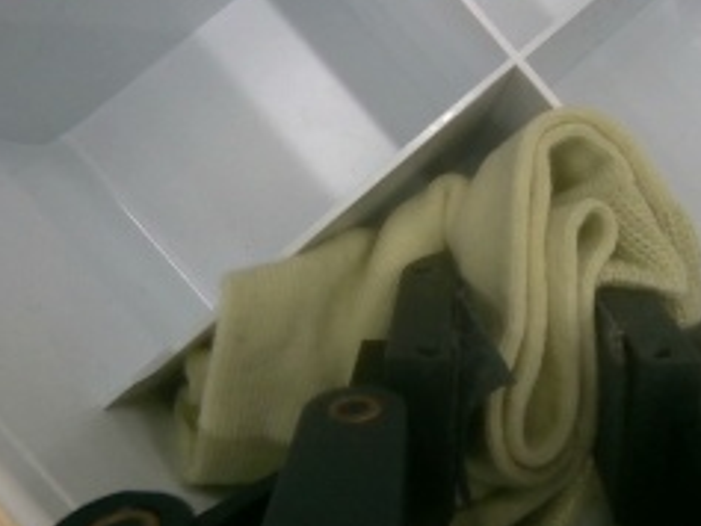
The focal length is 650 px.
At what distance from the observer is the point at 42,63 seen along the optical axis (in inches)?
5.04

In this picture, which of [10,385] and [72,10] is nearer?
[10,385]

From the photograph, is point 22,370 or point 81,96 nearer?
point 22,370

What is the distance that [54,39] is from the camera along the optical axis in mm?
125

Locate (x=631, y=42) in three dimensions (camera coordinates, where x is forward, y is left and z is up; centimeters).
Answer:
(14.2, -6.6, 5.2)

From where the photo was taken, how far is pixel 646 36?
0.142m

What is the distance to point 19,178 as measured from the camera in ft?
0.436

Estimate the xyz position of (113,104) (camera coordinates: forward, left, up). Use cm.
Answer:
(15.1, 5.1, 3.5)

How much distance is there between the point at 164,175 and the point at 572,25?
0.093 meters

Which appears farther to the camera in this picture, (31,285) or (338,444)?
(31,285)

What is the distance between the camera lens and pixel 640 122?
5.57 inches

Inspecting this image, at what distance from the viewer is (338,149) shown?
14.7 centimetres

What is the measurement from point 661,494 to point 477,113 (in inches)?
2.36

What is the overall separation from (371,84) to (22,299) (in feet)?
0.271

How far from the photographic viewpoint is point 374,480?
5.6 cm

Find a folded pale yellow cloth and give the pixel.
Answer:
(539, 249)

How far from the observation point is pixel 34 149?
14.6cm
